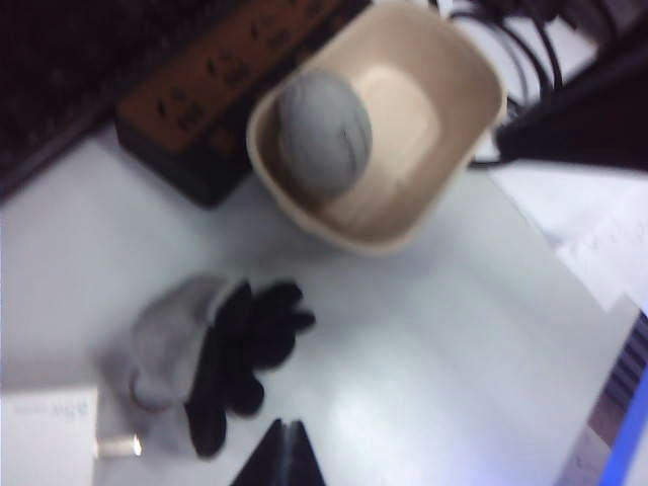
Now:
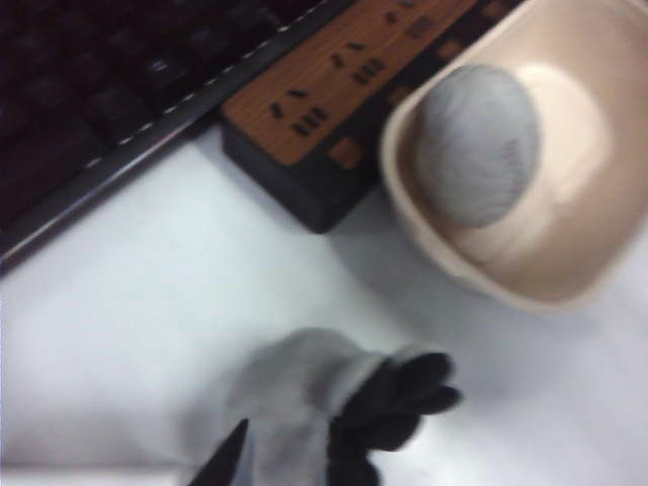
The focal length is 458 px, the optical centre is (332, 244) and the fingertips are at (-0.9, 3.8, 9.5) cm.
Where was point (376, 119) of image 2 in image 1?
[244, 115]
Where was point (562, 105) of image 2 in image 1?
[401, 100]
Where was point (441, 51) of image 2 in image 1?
[297, 57]
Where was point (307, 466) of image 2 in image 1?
[190, 359]
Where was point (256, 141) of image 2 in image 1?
[146, 134]
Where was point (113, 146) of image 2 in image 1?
[24, 143]
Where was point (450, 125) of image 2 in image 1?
[295, 118]
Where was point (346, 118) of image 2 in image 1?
[220, 115]
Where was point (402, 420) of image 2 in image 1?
[274, 339]
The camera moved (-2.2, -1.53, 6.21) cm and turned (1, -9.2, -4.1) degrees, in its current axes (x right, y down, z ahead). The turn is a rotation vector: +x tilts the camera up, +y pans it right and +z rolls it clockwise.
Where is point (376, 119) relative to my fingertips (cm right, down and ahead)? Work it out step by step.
Match in image 1: (244, 115)
Lens distortion: small
With the camera's turn undone = (244, 115) rotated by (-1, 9.2, 4.1) degrees = (328, 122)
Parallax in x = 328 - 376 = -48 px
Pixels from centre = 328 - 332 = -4 px
Depth = (focal length · move right - pixels from centre · move ahead) / parallax = (458 · (-2.2) - (-4) · 6.21) / (-48) = (-1007.6 - (-24.84)) / (-48) = -982.76 / (-48) = 20.5 cm
Right of the camera = (x - centre x) · depth / focal length = (376 - 332) · 20.5 / 458 = 2.0 cm
Down from the camera = (y - centre y) · depth / focal length = (119 - 244) · 20.5 / 458 = -5.6 cm
From the fingertips = (right, down, depth) - fingertips = (2.0, -5.6, 20.5) - (-0.9, 3.8, 9.5) = (2.9, -9.4, 11.0) cm
Would closing now pinch that exact spot? no
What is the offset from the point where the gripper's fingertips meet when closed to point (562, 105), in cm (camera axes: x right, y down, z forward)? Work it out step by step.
Match in image 1: (401, 100)
Lens distortion: small
With the camera's turn undone = (401, 100) rotated by (-1, 9.2, 4.1) degrees = (489, 111)
Parallax in x = 489 - 562 = -73 px
Pixels from centre = 489 - 332 = 157 px
Depth = (focal length · move right - pixels from centre · move ahead) / parallax = (458 · (-2.2) - 157 · 6.21) / (-73) = (-1007.6 - 974.97) / (-73) = -1982.57 / (-73) = 27.2 cm
Right of the camera ≈ 13.5 cm
Down from the camera ≈ -8.1 cm
From the fingertips = (right, down, depth) - fingertips = (13.5, -8.1, 27.2) - (-0.9, 3.8, 9.5) = (14.4, -11.9, 17.7) cm
Would closing now pinch that exact spot? no
